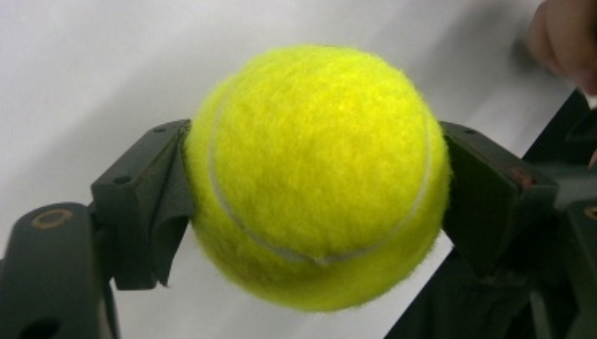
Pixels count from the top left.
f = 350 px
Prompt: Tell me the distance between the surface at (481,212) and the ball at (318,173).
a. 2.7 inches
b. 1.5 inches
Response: b

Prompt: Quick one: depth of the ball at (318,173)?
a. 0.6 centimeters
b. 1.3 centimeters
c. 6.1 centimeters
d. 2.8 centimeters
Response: c

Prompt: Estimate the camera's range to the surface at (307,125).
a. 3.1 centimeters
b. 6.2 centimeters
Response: b

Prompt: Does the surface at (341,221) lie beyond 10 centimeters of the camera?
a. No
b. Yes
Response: a

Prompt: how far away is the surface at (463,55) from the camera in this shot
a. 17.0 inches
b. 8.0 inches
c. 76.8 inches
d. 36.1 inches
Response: b

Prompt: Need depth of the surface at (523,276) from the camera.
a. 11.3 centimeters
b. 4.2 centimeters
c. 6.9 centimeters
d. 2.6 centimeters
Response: c

